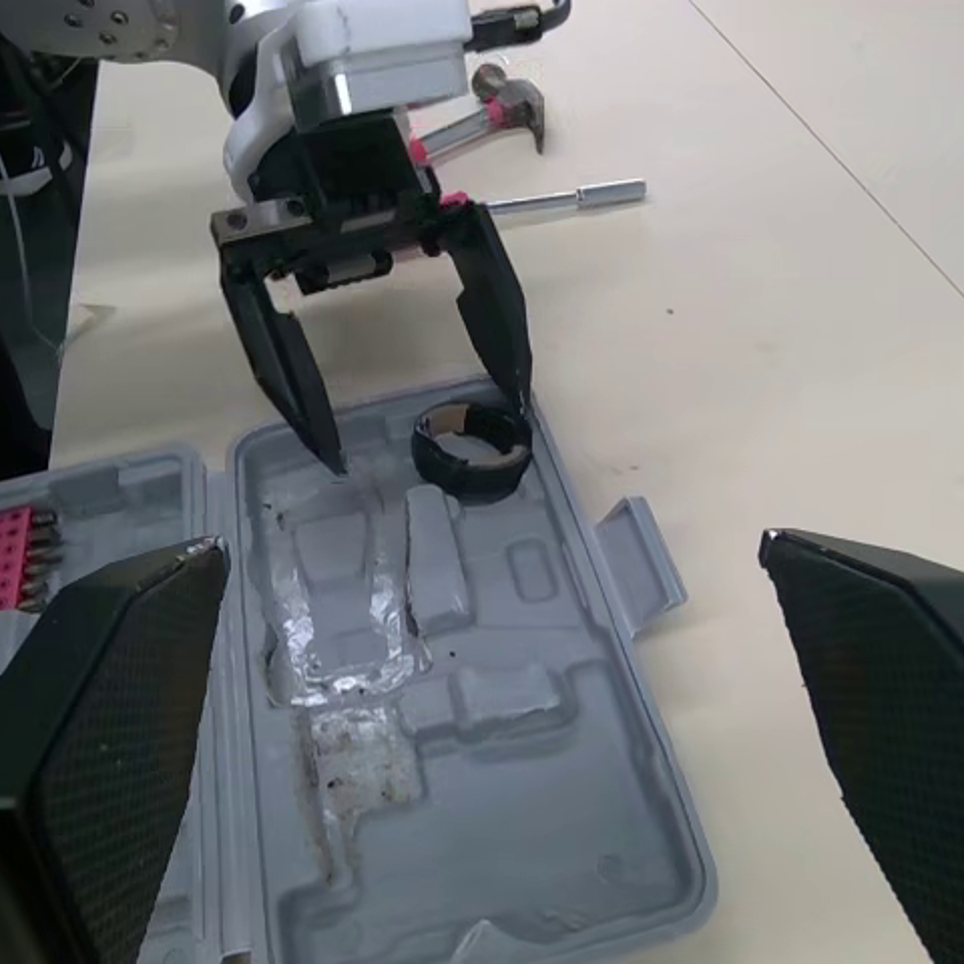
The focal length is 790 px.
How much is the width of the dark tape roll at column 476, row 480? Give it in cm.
Roughly 4.4 centimetres.
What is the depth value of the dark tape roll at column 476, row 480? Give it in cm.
Its depth is about 27.9 centimetres.
